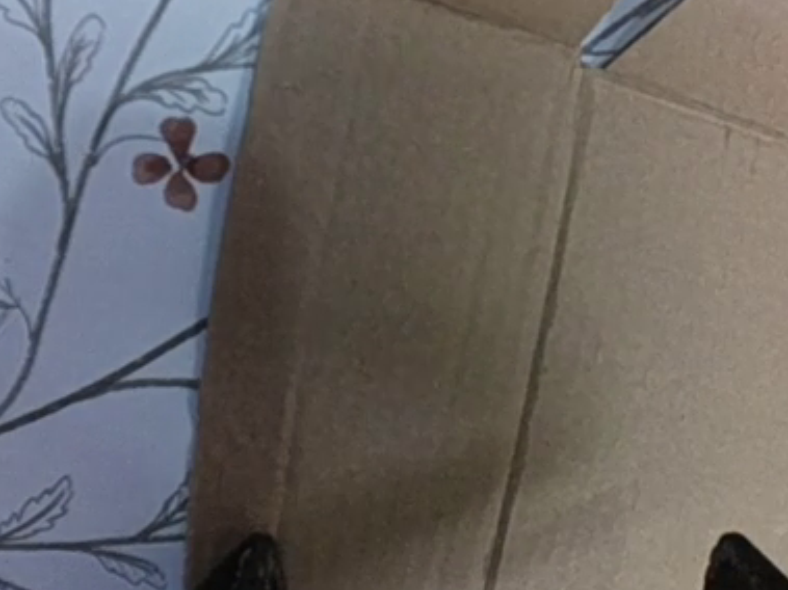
> Counting pixel columns from the left edge, does the cardboard @ <562, 325> come after the middle column?
yes
> A card covers exactly one half of the image, left or right. Which half must it be if the part of the cardboard @ <562, 325> is hidden?
right
